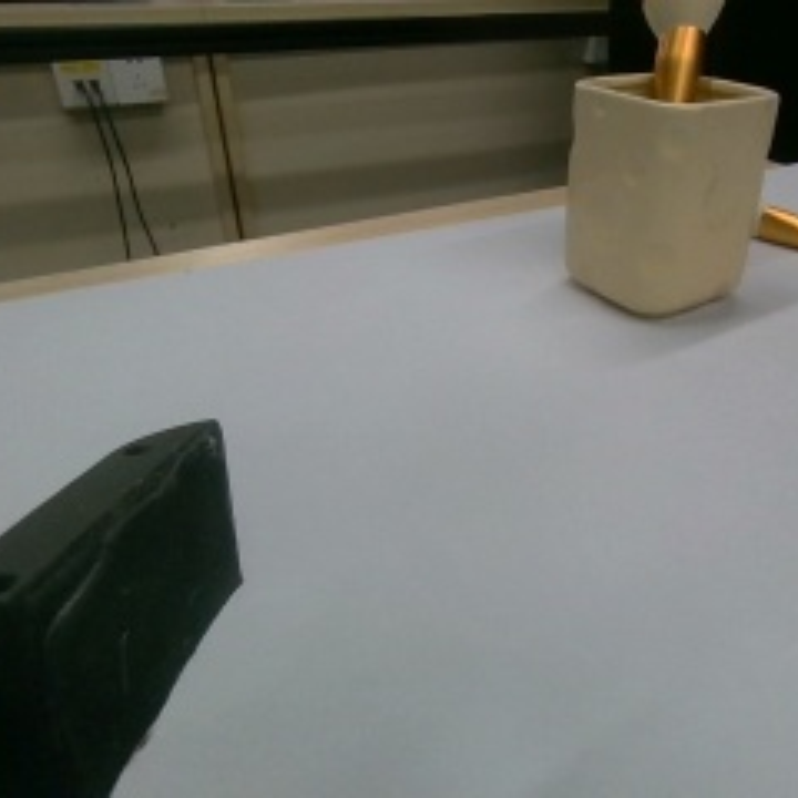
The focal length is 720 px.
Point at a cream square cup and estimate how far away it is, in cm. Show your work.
Location: (666, 164)
Edge pixels: (657, 315), (676, 103)
Span in pixels = √((676 - 657)² + (315 - 103)²) = 213 px
True span ≈ 10.3 cm
Depth = focal length · true span / span in pixels = 720 · 10.3 / 213 = 34.8 cm
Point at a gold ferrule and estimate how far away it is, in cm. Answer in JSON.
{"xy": [786, 227], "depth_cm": 47.4}
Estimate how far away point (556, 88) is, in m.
1.763
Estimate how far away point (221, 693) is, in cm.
19.0
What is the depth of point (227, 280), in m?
0.415
